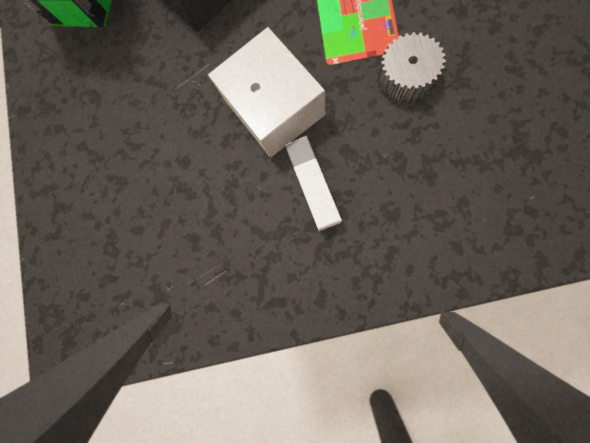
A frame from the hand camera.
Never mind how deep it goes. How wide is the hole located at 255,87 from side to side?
0.3 inches
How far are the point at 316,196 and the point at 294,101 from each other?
2.4 inches
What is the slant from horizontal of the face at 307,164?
0°
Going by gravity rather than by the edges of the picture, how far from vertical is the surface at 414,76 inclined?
90°
